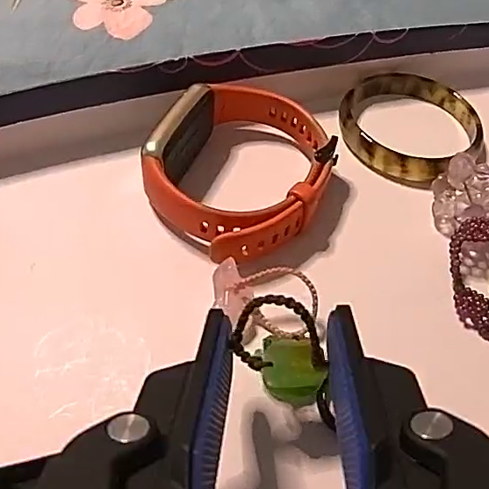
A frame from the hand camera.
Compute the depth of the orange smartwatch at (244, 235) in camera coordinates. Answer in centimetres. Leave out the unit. 16.2
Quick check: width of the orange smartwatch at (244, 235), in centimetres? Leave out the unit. 6.1
